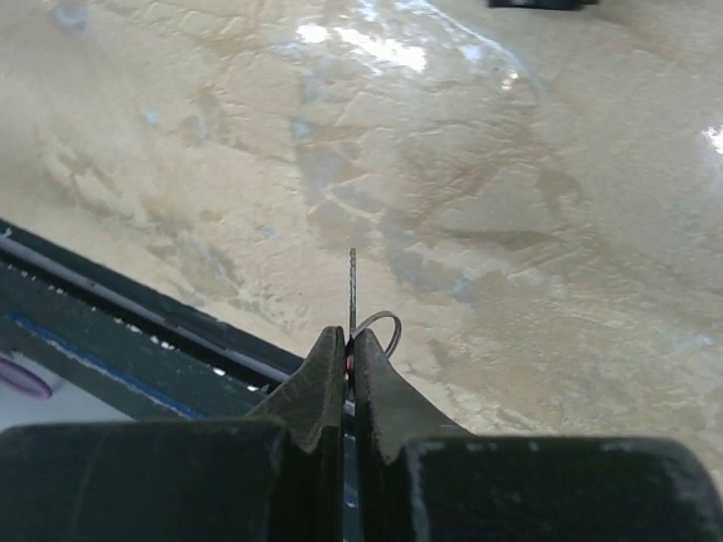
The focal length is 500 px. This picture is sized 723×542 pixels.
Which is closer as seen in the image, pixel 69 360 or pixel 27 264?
pixel 27 264

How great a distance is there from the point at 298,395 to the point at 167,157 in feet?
0.544

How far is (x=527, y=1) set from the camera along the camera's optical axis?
0.109 meters

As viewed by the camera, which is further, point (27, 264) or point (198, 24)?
point (27, 264)

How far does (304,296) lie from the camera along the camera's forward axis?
0.753ft

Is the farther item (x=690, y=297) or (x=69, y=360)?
(x=69, y=360)

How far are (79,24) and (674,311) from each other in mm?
247

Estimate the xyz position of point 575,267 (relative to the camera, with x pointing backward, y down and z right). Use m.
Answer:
(-0.163, -0.001, 0.070)

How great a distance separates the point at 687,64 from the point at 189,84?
0.540ft

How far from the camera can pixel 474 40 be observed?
0.140m

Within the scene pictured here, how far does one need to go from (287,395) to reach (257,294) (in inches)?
6.22

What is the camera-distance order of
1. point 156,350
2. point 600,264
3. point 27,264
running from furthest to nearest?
point 27,264 → point 156,350 → point 600,264

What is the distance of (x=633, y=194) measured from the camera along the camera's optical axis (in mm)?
143

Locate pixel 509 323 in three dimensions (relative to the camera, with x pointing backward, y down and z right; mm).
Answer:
(-187, 20, 56)

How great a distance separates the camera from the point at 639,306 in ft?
0.527

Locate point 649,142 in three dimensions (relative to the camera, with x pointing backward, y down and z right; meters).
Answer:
(-0.134, -0.035, 0.078)

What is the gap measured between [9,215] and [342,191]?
0.252 metres

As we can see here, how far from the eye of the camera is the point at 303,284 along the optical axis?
0.738ft

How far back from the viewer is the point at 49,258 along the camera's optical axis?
32.4 cm

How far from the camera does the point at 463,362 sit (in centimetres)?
20.8

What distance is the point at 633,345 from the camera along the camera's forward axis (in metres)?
0.169

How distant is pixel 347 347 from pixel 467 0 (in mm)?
99

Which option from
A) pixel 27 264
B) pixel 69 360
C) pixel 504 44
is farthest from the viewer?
pixel 69 360
